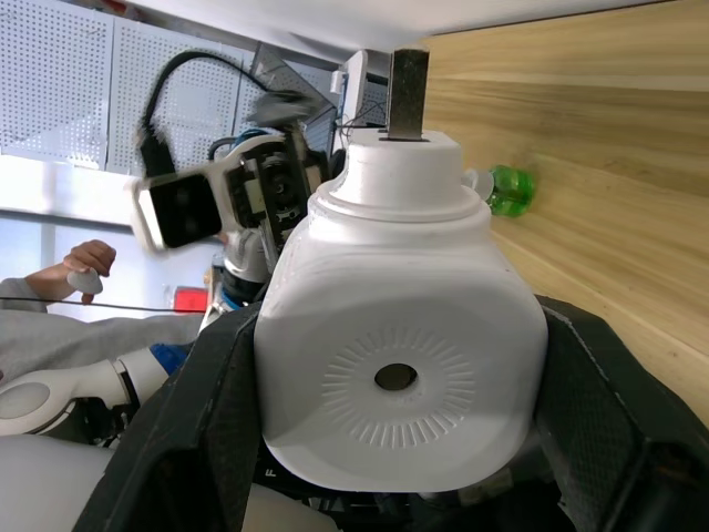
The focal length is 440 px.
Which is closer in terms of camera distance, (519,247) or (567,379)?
(567,379)

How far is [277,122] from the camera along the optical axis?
25.9 centimetres

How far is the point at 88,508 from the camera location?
0.054 m

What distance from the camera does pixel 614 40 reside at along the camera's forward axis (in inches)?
12.45

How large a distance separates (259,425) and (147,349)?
36.5 centimetres

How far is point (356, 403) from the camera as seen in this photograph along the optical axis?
8.5 centimetres

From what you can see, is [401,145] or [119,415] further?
[119,415]

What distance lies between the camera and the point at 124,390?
0.369 metres

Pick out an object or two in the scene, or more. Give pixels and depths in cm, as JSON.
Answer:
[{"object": "prongs", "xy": [409, 96], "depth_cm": 8.0}]

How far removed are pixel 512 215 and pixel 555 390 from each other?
1.120ft

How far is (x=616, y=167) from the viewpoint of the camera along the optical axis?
306 millimetres

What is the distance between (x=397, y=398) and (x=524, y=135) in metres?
0.375

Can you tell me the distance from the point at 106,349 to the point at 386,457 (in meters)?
0.860

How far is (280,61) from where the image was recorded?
106.6cm

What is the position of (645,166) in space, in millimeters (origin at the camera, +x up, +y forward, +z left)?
(67, 286, -193)

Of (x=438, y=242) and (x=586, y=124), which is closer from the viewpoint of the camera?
(x=438, y=242)

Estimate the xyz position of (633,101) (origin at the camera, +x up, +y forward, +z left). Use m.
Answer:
(0.116, 0.298, -0.193)

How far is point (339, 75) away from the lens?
41.44 inches
